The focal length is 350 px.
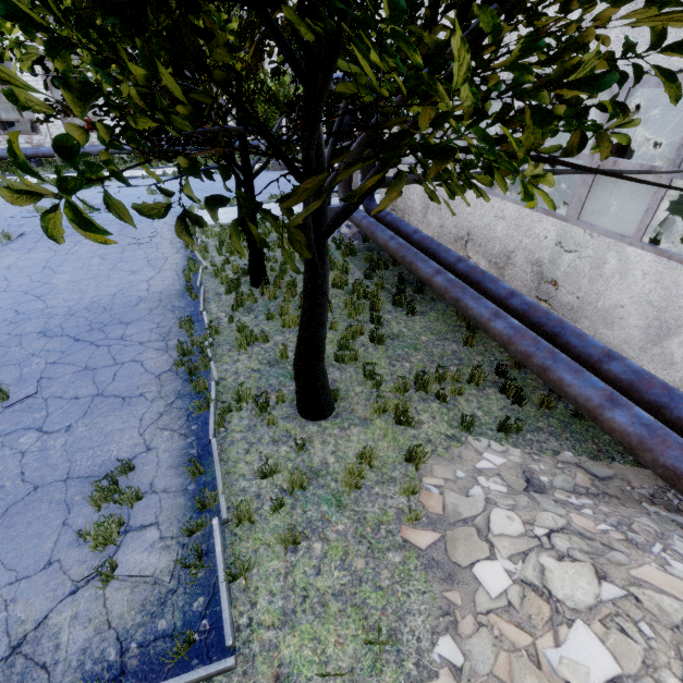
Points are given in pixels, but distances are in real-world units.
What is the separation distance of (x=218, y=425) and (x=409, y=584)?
395 cm

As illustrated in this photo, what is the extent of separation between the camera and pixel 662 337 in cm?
618

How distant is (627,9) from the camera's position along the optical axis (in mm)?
5716

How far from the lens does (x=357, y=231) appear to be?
14332 millimetres

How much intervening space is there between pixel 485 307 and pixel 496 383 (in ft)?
5.34

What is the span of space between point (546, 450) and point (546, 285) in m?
4.11

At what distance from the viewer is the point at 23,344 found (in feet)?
27.5

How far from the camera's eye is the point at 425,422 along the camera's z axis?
21.3 feet

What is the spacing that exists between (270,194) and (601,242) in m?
15.9

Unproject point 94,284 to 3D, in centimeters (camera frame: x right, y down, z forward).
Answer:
(-771, -177, 1091)

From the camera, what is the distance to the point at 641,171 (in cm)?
354

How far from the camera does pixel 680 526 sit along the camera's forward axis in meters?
4.76

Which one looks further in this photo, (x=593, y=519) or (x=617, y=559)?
(x=593, y=519)

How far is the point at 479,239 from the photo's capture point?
394 inches

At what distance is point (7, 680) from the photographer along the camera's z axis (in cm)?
368

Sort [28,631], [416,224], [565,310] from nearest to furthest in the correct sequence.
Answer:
[28,631], [565,310], [416,224]

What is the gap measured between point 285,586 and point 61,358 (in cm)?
724

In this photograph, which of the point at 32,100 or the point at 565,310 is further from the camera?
the point at 565,310

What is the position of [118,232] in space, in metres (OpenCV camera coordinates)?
(-9.41, -4.59, 14.75)

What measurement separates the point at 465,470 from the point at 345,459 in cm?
196

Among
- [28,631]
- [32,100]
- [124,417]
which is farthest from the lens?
[124,417]

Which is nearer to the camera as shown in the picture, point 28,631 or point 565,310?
point 28,631

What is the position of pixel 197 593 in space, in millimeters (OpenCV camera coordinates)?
(-1773, 3105, 4305)
